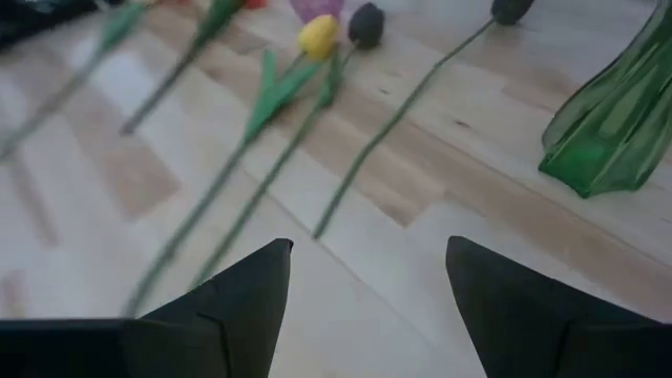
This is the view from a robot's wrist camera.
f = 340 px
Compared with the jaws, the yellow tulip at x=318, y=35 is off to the left.
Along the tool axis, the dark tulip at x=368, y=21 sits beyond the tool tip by 27 centimetres.
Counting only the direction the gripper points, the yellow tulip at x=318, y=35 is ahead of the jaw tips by 26 centimetres.
